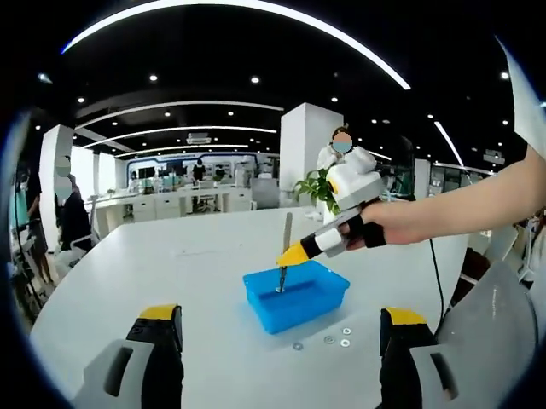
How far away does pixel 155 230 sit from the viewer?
73.0 centimetres

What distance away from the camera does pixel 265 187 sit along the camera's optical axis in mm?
2768

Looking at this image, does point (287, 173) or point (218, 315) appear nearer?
point (218, 315)

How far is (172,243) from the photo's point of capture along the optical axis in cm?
59.4

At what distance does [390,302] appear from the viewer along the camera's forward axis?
0.304 metres

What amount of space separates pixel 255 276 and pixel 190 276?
19.3 centimetres

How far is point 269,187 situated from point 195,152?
3.293 metres

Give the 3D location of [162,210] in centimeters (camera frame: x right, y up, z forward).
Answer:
(-170.2, 15.5, 213.9)

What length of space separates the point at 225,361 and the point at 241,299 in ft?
0.504

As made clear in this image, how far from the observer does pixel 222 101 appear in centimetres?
292.6

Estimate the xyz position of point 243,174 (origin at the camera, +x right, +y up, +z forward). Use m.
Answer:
(-0.734, 0.895, 3.248)

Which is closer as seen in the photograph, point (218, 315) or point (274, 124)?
point (218, 315)

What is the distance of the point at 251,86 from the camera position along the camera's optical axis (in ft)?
8.126

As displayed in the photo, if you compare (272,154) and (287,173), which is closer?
(287,173)

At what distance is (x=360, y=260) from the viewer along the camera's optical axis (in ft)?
1.677

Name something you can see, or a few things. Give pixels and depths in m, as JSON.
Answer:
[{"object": "blue container", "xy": [315, 303], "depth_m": 0.272}]

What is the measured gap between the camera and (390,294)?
333 mm

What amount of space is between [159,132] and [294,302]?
5.523 metres
